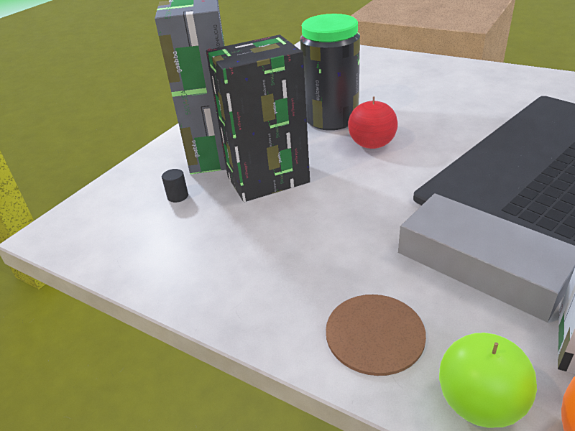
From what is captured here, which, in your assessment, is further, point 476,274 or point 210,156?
point 210,156

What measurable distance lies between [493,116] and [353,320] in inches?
17.58

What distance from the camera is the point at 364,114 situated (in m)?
0.660

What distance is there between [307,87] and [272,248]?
0.917 ft

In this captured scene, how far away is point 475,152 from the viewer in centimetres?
64.9

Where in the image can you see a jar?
(330, 69)

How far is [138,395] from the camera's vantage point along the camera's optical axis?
1378 mm

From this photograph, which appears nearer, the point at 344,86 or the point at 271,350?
the point at 271,350

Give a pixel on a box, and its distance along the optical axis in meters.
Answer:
(489, 254), 0.464 meters

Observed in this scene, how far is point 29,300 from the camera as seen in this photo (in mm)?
1694

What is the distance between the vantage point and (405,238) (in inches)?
20.10

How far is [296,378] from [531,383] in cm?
17.6

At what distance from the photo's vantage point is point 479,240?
18.91 inches

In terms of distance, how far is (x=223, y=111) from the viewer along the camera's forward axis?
0.570 meters

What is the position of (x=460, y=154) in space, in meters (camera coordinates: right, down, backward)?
(0.227, -0.080, -0.669)

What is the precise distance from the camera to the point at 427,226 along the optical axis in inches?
19.75

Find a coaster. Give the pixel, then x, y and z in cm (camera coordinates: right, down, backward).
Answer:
(375, 335), at (7.7, 10.4, -44.3)

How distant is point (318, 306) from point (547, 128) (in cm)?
42.8

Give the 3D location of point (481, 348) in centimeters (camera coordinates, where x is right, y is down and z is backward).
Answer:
(13.6, 9.3, -35.8)

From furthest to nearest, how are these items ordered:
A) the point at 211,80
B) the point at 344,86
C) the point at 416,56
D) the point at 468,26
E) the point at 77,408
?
the point at 468,26 > the point at 77,408 > the point at 416,56 > the point at 344,86 > the point at 211,80
